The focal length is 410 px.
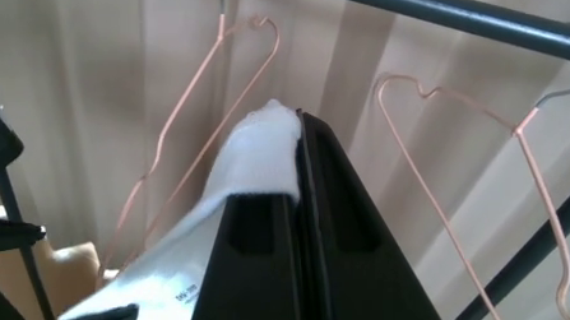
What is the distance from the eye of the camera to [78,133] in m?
0.922

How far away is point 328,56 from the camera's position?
2.215 ft

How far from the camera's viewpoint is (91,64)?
0.787 m

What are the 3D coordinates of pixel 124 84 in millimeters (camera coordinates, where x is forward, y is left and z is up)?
(821, 330, 155)

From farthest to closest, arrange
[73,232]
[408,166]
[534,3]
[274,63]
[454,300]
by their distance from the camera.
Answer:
[73,232], [454,300], [408,166], [274,63], [534,3]

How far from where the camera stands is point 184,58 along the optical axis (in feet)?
2.320

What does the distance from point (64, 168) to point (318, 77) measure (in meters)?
0.802

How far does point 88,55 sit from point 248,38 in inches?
15.54

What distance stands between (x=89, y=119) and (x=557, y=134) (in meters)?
0.879

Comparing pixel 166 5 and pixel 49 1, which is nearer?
pixel 166 5

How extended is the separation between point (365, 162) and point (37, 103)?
2.563 feet

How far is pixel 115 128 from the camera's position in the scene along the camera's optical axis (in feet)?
2.967

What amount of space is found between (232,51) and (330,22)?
0.166 metres

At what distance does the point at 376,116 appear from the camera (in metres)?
0.641

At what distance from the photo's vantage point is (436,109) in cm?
66.6

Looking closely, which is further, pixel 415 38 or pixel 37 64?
pixel 37 64

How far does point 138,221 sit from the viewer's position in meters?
1.134

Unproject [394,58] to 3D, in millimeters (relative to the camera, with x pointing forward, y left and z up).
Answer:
(574, -150, 141)

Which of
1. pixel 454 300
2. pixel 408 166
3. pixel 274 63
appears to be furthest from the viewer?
pixel 454 300

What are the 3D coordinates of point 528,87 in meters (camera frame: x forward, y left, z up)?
(0.555, -0.318, 0.096)

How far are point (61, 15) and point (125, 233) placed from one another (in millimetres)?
673

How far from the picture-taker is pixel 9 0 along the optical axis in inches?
30.41

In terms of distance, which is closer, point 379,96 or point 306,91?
point 379,96
